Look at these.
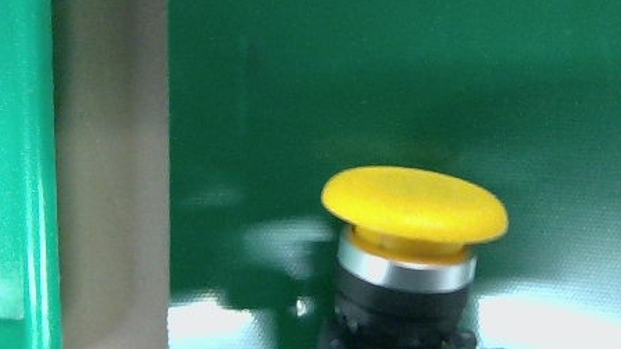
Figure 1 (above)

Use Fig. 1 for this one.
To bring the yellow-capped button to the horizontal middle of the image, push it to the left.
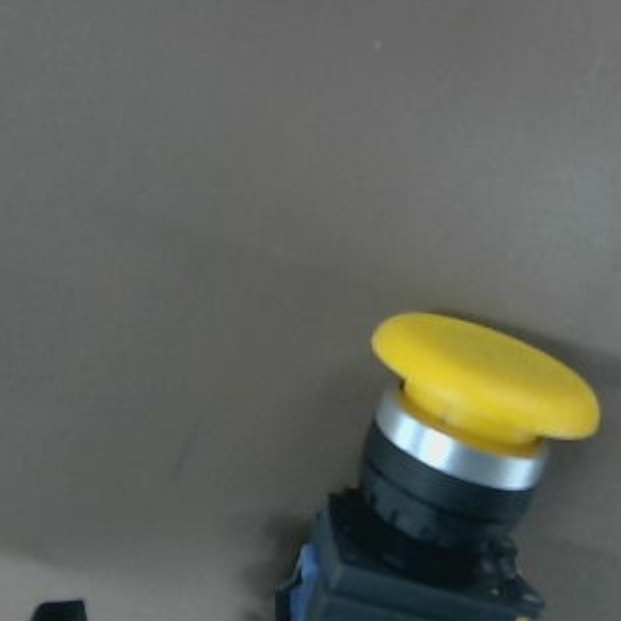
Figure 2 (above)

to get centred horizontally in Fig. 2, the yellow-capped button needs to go left.
